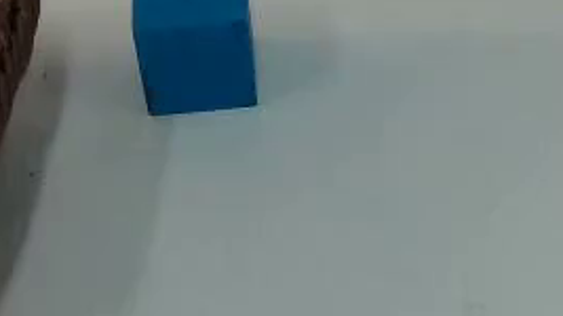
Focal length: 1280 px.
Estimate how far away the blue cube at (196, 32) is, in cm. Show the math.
True size ≈ 5.0 cm
Edges: (133, 38), (252, 27)
Size in pixels = √((252 - 133)² + (38 - 27)²) = 120 px
Distance = focal length · true size / size in pixels = 1280 · 5.0 / 120 = 53.3 cm
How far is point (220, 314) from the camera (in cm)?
49.8
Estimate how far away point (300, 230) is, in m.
0.526
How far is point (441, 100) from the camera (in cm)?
57.4
